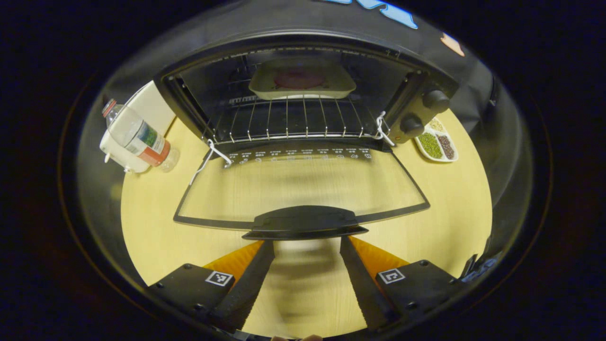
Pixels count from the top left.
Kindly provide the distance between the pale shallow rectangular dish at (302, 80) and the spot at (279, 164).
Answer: ~162mm
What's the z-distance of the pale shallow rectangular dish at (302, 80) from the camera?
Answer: ~205mm
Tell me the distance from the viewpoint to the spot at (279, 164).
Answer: ~212mm
